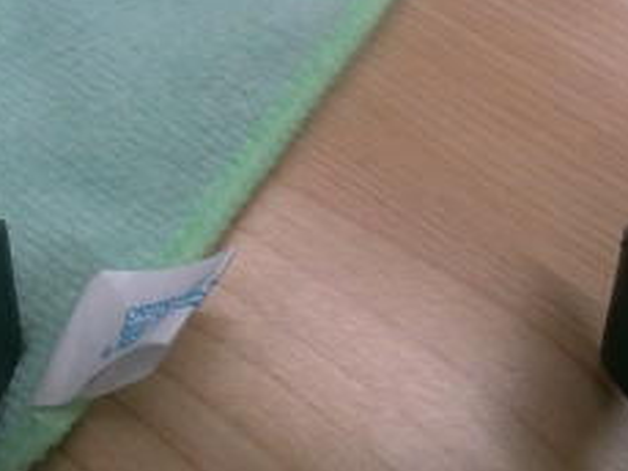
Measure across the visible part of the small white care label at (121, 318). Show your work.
True size: about 1.5 cm
Endpoints: (82, 291), (165, 350)
Size in the image = sqrt((165 - 82)^2 + (350 - 291)^2) = 102 px
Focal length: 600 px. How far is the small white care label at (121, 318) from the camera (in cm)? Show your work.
Depth = focal length * true size / size in the image = 600 * 1.5 / 102 = 8.8 cm
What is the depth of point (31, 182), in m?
0.11
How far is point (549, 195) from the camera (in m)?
0.11
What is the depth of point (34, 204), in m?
0.11
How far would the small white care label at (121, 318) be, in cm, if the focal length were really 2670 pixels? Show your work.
Depth = focal length * true size / size in the image = 2670 * 1.5 / 102 = 39.3 cm
